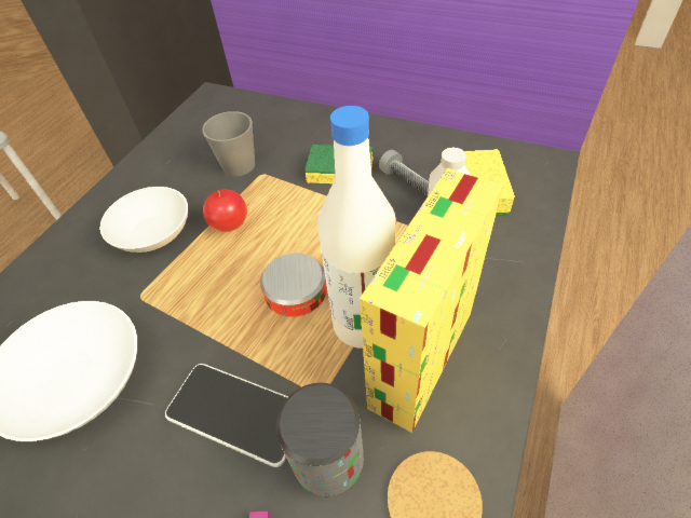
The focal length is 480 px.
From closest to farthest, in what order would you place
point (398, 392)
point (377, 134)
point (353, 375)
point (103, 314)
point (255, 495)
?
point (398, 392), point (255, 495), point (353, 375), point (103, 314), point (377, 134)

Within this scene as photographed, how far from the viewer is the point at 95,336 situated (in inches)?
23.88

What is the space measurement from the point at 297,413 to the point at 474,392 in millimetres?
221

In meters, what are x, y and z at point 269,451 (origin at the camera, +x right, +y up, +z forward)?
(-0.080, -0.203, 0.503)

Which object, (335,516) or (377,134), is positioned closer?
(335,516)

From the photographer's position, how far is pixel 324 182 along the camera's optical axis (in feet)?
2.543

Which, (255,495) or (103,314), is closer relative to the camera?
(255,495)

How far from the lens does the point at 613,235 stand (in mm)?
1813

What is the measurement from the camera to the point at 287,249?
692 mm

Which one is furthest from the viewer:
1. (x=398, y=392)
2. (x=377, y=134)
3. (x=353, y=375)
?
(x=377, y=134)

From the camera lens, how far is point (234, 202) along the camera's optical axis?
686mm

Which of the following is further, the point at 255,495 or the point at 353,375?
the point at 353,375

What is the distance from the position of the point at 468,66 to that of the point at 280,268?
0.528 meters

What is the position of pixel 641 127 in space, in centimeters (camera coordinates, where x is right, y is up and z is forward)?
(137.0, 60.6, 221.1)

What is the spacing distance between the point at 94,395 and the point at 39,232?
5.868 feet

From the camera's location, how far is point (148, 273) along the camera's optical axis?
680 mm

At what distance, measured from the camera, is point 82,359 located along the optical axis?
1.945ft

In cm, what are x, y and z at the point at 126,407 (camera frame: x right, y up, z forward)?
(-25.3, -17.2, 55.4)

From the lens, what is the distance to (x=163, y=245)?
2.255ft

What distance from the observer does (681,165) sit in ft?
6.673

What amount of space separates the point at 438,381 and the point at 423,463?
95mm

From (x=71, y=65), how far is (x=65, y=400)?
134.1 cm

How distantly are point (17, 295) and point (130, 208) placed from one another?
7.59 inches
